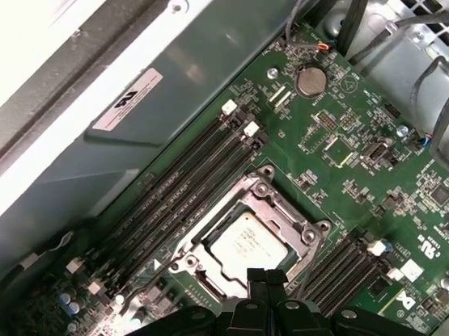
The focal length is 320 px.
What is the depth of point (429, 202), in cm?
22.6
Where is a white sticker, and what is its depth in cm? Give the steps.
Position in the image: (150, 77)
Edges: (100, 129), (157, 71)
Span in pixels = sqrt((157 - 100)**2 + (129 - 71)**2) = 81 px
Physical span ~ 3.0 cm
Depth = focal length * physical span / span in pixels = 320 * 3.0 / 81 = 11.9 cm
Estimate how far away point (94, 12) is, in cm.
7.8
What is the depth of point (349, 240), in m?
0.221
